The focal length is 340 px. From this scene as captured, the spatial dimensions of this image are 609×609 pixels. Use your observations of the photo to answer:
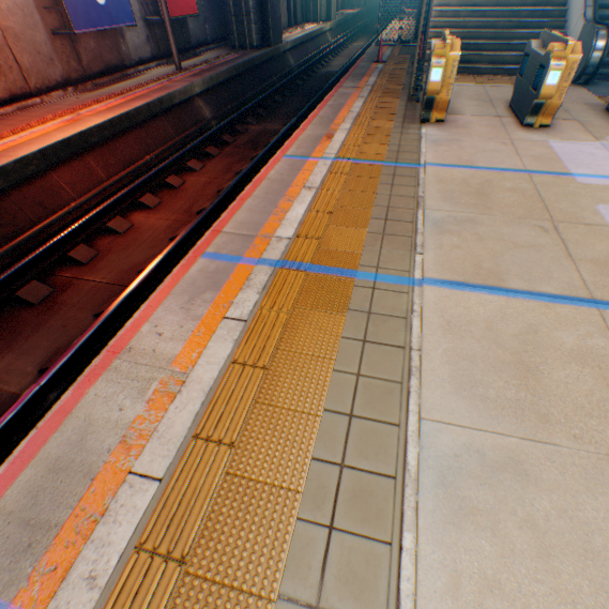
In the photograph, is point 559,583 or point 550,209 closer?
point 559,583

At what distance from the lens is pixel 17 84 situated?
28.2 feet

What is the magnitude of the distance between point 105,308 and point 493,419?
4.89 metres

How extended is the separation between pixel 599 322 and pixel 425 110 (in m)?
5.80

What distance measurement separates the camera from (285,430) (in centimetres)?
231

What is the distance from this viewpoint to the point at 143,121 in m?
9.13

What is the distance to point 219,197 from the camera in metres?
6.82

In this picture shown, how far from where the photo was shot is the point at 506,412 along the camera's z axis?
7.57 ft

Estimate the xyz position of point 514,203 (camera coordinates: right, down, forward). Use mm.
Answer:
(2772, -1326, 4426)

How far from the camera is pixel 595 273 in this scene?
11.0 feet

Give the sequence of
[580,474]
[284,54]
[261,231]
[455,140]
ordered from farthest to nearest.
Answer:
[284,54]
[455,140]
[261,231]
[580,474]

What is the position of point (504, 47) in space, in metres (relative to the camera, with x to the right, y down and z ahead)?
(6.17, -7.90, 10.29)

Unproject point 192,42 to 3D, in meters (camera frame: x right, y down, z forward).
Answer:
(-4.79, -11.21, 14.71)

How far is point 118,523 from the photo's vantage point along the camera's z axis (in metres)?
1.96

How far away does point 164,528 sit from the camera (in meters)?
1.91

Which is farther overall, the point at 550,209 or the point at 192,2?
the point at 192,2

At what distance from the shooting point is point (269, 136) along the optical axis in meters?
10.6

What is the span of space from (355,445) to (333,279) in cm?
169

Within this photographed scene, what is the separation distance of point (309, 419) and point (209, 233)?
2.75m

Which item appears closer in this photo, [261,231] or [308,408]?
[308,408]

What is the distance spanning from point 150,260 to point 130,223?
1.52 metres

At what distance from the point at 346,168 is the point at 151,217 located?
13.5 feet

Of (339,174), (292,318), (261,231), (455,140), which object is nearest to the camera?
(292,318)
